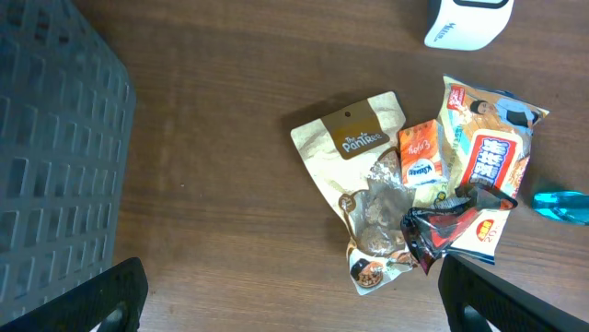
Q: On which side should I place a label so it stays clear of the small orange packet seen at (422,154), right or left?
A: left
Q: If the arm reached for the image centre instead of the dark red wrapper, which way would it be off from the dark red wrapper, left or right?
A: left
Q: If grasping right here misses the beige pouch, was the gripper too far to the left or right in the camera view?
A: left
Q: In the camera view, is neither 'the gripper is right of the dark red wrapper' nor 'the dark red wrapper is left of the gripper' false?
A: no
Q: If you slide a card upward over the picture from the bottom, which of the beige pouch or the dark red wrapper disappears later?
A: the beige pouch
